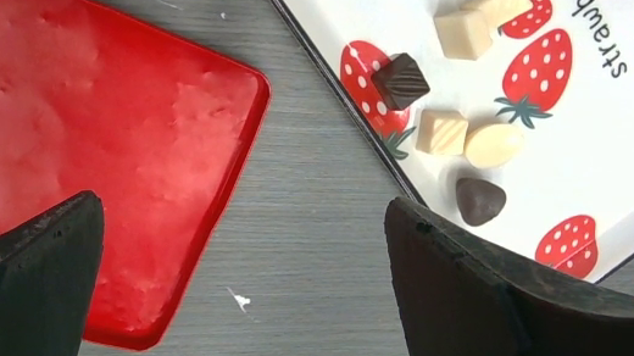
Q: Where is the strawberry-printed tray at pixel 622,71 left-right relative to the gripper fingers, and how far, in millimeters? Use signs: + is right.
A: 250
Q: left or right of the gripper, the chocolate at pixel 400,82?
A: right
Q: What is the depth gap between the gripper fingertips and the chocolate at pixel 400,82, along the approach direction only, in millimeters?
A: 143
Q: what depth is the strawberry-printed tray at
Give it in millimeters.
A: 347
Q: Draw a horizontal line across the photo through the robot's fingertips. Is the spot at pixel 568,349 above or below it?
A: below
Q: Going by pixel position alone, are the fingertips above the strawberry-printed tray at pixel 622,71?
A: no
